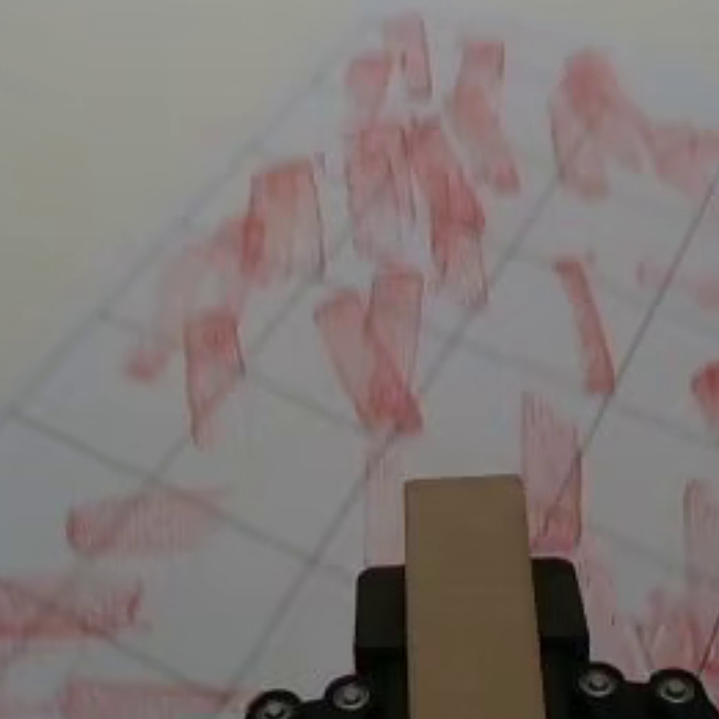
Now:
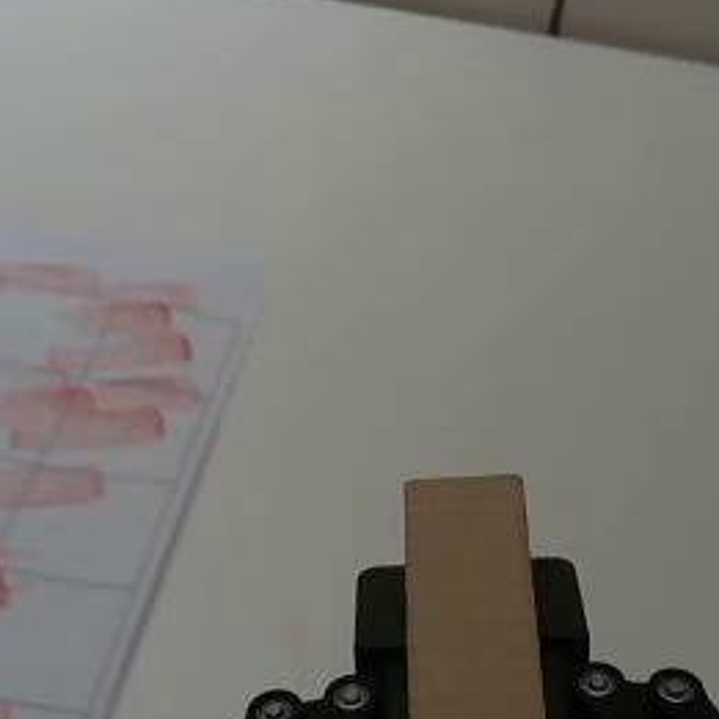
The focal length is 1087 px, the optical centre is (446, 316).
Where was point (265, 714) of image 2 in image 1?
on the gripper
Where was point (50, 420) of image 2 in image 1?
out of view
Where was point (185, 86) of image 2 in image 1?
out of view
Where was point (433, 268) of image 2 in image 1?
out of view
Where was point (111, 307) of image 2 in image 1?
out of view
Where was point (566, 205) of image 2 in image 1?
out of view
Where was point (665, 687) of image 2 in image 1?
on the gripper
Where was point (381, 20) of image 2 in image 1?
out of view
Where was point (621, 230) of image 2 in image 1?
out of view
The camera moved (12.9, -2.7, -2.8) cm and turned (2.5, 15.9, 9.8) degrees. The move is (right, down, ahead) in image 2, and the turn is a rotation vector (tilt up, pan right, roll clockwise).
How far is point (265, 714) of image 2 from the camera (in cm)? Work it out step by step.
Match in image 1: it moves with the camera, so can't triangulate
Estimated depth ≈ 14.1 cm
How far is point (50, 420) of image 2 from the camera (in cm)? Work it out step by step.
Match in image 1: out of view, so can't triangulate
Estimated depth ≈ 31.1 cm
